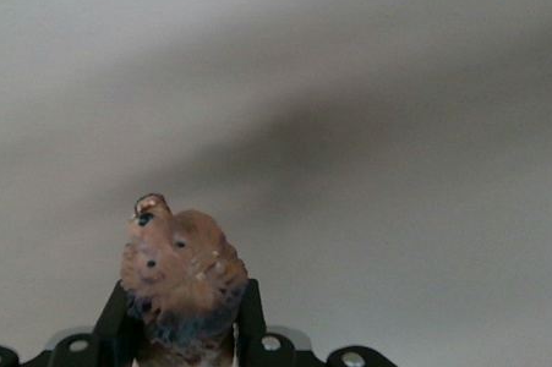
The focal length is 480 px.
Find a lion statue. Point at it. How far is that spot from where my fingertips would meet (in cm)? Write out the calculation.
Where the fingertips would meet: at (185, 306), depth ≈ 16.4 cm
Lion statue: at (181, 275), depth ≈ 12.5 cm
Forward = object depth − fingertip depth = 12.5 − 16.4 = -3.9 cm
Right of the fingertips ≈ 0.1 cm
Down from the fingertips ≈ -2.3 cm
Distance = √(forward² + right² + down²) = √((-3.9)² + 0.1² + (-2.3)²) = 4.5 cm
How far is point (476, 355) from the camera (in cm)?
37.7
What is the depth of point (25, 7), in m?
0.303
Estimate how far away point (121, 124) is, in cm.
32.5
